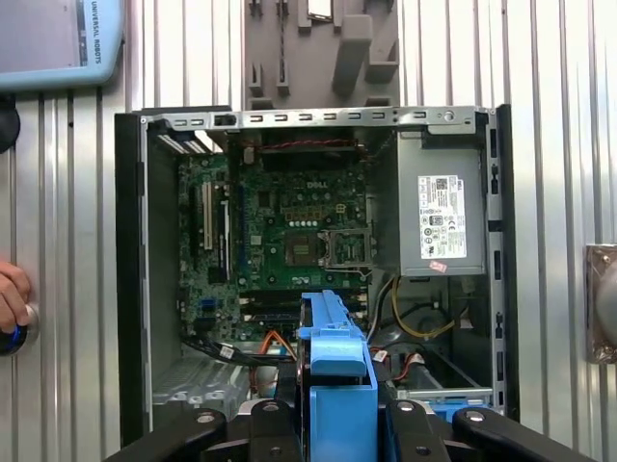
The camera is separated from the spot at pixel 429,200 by 14.0 inches.
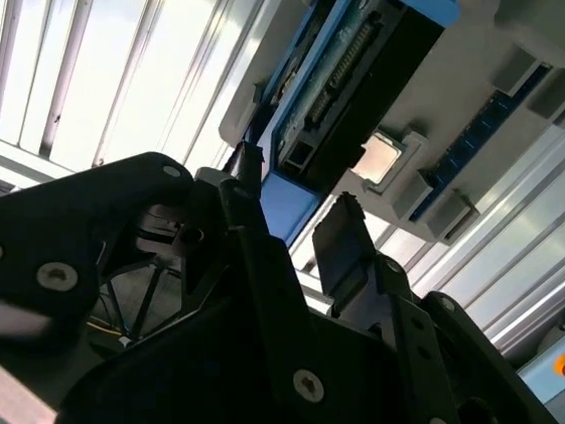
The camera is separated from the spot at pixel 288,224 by 5.8 inches.
